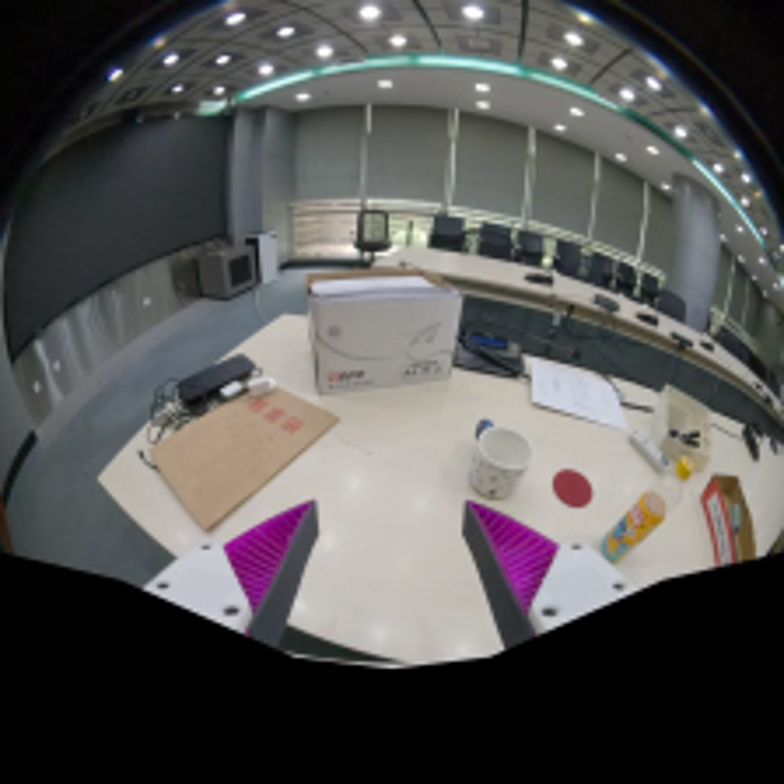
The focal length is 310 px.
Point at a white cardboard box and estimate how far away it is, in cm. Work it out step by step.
Position in the image: (379, 334)
Edges: (309, 336), (456, 336)
Apparent size = 456 − 309 = 147 px
Physical size ≈ 32.1 cm
Depth = focal length × physical size ÷ apparent size = 310 × 32.1 ÷ 147 = 67.7 cm
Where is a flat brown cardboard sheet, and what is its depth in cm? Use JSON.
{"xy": [239, 453], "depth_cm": 51.3}
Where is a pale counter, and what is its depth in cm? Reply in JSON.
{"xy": [386, 491], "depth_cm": 48.0}
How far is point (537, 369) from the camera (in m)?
0.815
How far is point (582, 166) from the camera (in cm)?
339.3
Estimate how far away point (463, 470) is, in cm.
52.5
